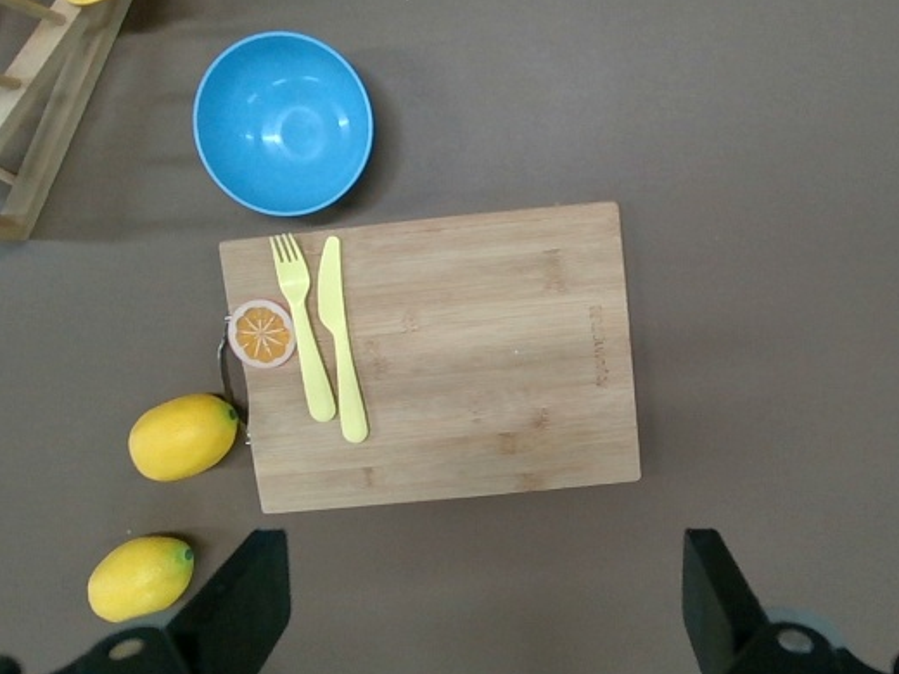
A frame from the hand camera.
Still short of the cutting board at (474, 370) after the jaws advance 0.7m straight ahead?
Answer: no
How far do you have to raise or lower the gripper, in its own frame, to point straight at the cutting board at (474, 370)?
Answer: 0.039m down
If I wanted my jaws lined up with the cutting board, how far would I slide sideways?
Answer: 0.036m to the left
